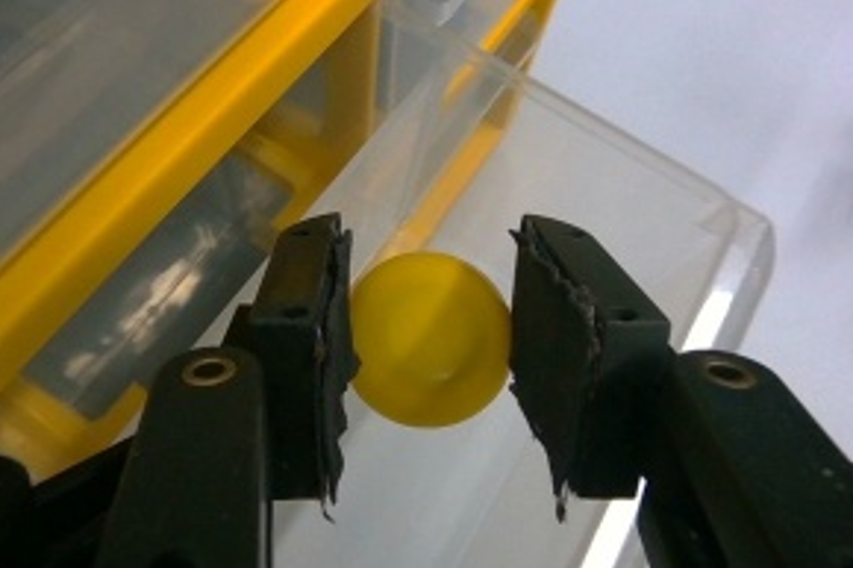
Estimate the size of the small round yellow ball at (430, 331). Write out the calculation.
True size ≈ 2.4 cm
Opposite edges: (430, 251), (430, 428)
Size in pixels = 428 - 251 = 177 px
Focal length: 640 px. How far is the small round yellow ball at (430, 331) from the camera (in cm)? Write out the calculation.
Distance = focal length × true size / size in pixels = 640 × 2.4 / 177 = 8.7 cm
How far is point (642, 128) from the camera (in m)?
0.38
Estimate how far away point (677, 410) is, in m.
0.07
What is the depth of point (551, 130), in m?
0.14
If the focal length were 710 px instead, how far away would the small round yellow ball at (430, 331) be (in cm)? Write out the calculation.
Distance = focal length × true size / size in pixels = 710 × 2.4 / 177 = 9.6 cm
